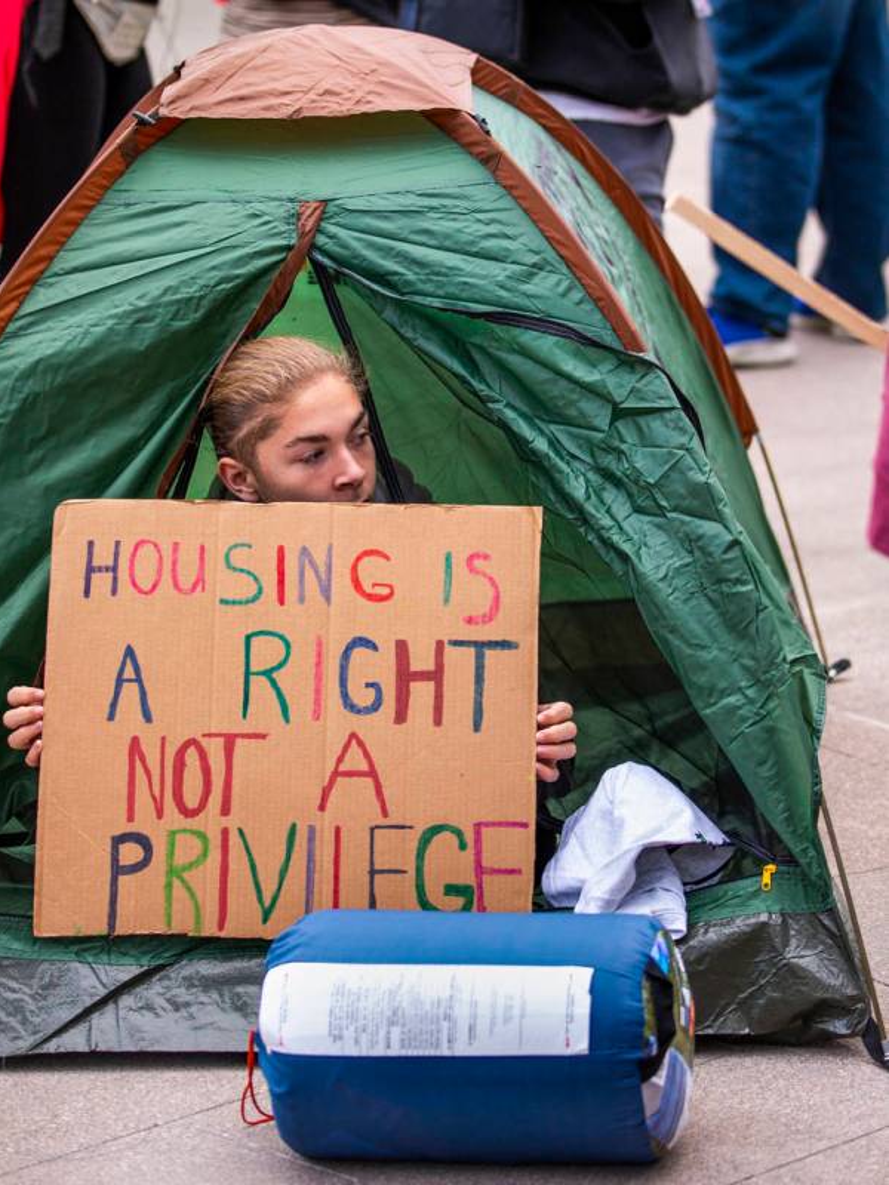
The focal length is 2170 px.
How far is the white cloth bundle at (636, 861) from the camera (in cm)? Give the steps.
Edges: (658, 772), (575, 912)
Actual size ≈ 22.9 cm
Apparent size = √((658 - 575)² + (912 - 772)²) = 163 px
Distance = focal length × actual size / apparent size = 2170 × 22.9 / 163 = 304.9 cm
